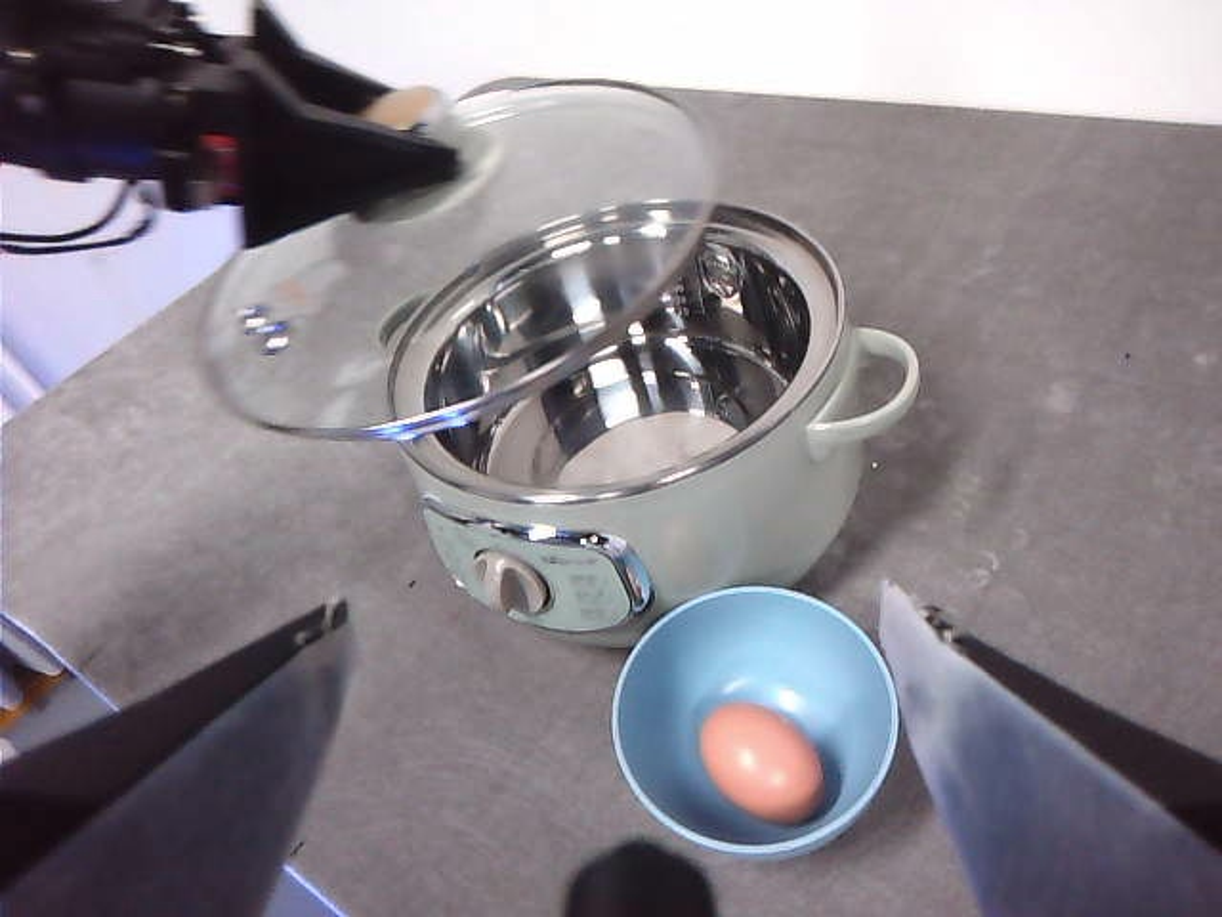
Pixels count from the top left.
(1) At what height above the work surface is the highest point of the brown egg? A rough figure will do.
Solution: About 0.04m
